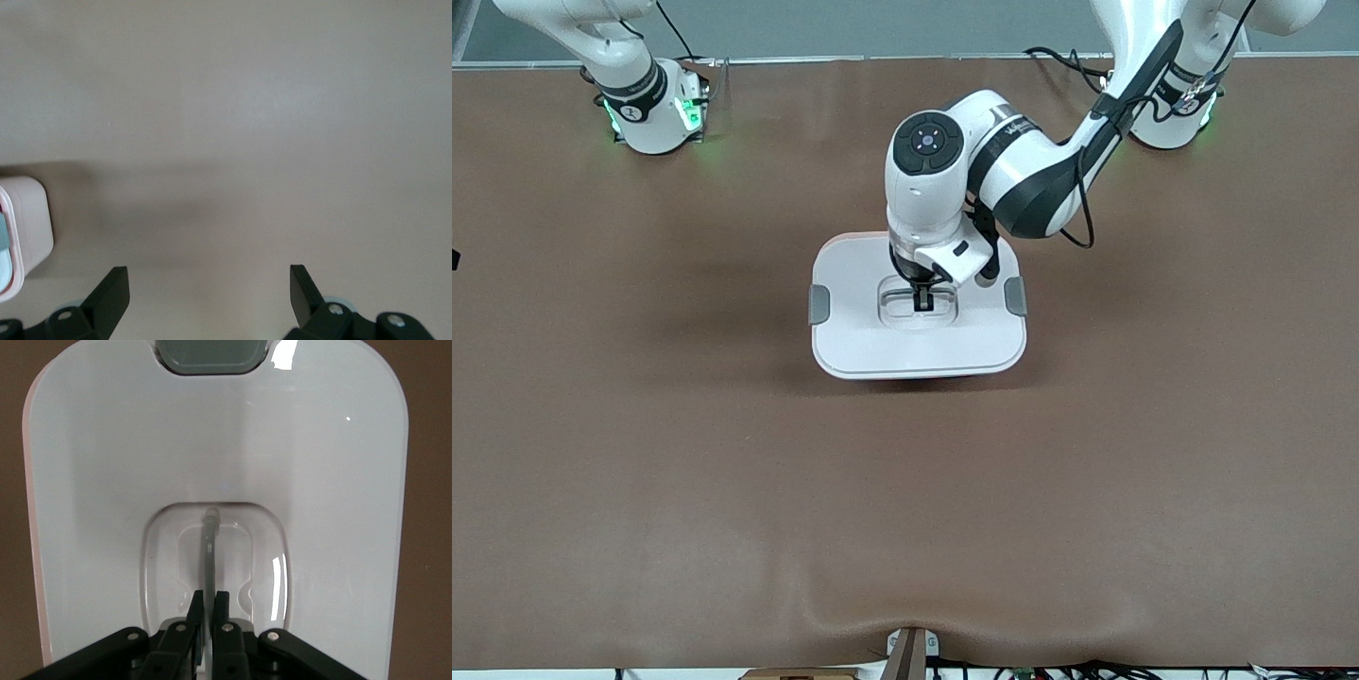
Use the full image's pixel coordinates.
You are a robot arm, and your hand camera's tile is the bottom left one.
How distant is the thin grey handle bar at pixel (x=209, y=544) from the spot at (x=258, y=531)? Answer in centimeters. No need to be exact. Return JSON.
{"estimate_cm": 3}
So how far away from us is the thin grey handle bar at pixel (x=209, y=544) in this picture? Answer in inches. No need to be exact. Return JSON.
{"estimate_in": 6}
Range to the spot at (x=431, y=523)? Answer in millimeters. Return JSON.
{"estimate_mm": 333}
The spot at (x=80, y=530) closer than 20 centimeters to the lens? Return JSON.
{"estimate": true}
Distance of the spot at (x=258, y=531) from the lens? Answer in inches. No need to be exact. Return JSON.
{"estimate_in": 7}
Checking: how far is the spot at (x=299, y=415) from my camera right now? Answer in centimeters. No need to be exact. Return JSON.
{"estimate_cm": 16}
